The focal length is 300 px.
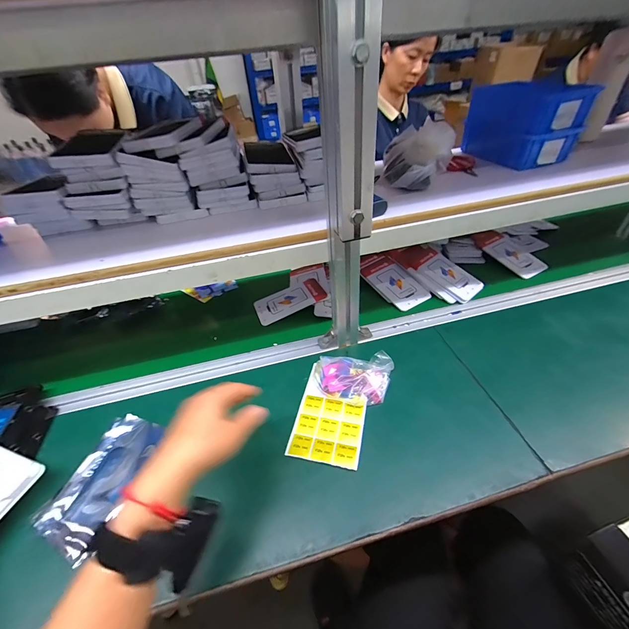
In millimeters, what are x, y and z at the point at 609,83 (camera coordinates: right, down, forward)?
(644, -504, 650)

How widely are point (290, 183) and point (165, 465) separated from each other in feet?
1.551

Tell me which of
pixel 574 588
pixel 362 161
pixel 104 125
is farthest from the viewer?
pixel 104 125

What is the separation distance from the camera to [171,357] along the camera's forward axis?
62.4 cm

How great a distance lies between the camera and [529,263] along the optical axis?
71.2 cm

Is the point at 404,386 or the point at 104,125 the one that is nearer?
the point at 404,386

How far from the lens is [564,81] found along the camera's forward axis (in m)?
1.213

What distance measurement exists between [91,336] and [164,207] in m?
0.355

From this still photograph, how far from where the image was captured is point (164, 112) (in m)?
0.744

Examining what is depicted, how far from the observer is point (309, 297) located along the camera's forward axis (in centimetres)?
66.6

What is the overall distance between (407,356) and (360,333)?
0.097 m

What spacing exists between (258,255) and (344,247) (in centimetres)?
13.2

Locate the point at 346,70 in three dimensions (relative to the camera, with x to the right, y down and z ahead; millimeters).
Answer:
(29, -223, 272)

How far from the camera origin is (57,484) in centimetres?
41.9

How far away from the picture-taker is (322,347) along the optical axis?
578mm

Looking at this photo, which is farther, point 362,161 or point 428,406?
point 428,406

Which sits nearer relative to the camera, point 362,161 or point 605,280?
point 362,161

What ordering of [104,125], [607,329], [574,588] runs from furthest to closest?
[104,125]
[607,329]
[574,588]

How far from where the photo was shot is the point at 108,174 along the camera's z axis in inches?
18.32

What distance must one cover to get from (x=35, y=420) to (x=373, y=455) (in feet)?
1.776

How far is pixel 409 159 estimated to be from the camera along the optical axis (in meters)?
0.551

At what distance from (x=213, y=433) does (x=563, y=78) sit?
1.812 m

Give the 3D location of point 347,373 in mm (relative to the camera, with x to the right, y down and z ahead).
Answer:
(57, 103, 516)
